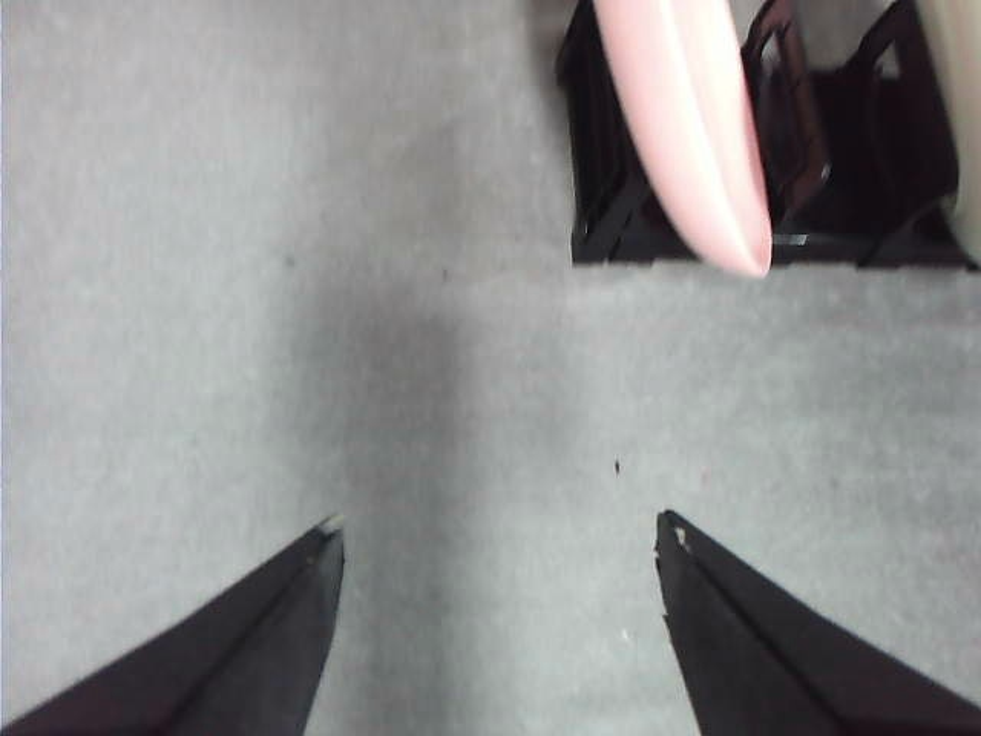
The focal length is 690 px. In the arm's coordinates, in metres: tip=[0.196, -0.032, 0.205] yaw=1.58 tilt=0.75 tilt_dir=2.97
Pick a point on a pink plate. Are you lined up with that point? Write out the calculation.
Pink plate: pixel (692, 137)
Spot straight below the gripper: (433, 600)
Gap right in the picture ≈ 0.073 m
Gap up in the picture ≈ 0.140 m
Picture right, in the arm's axes = (cos(yaw), sin(yaw)) = (cos(1.58), sin(1.58)) = (-0.009, 1.000)
Picture up, in the arm's axes = (-sin(yaw), cos(yaw)) = (-1.000, -0.009)
Move = gap right · picture right + gap up · picture up = 0.073 · (-0.009, 1.000) + 0.140 · (-1.000, -0.009) = (-0.141, 0.072) m
Target = tip + move = (0.196, -0.032) + (-0.141, 0.072) = (0.055, 0.040) m
Length of the move = √((-0.141)² + 0.072²) = 0.158 m
Lined up (within 0.02 m)? 0.158 ≥ 0.02, so no
